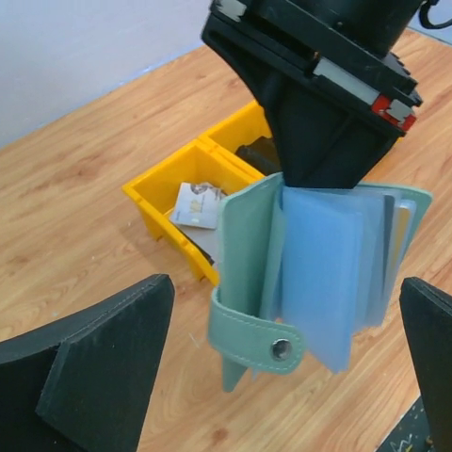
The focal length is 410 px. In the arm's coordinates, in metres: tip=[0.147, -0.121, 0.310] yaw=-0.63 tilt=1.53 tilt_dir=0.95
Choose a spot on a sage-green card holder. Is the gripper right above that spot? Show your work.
Sage-green card holder: at (260, 344)
Going straight down, the gripper lands at: (285, 315)
Error right in the image ~ -0.010 m
Error up in the image ~ -0.011 m
Image right, in the arm's axes = (cos(yaw), sin(yaw)) = (cos(-0.63), sin(-0.63)) = (0.808, -0.589)
Image up, in the arm's axes = (-sin(yaw), cos(yaw)) = (0.589, 0.808)
Move = error right * image right + error up * image up = -0.010 * (0.808, -0.589) + (-0.011) * (0.589, 0.808) = (-0.015, -0.003) m
New position = tip + move = (0.147, -0.121) + (-0.015, -0.003) = (0.132, -0.124) m
Length of the move = sqrt((-0.015)**2 + (-0.003)**2) = 0.015 m
Lined up (within 0.02 m)? 0.015 < 0.02, so yes
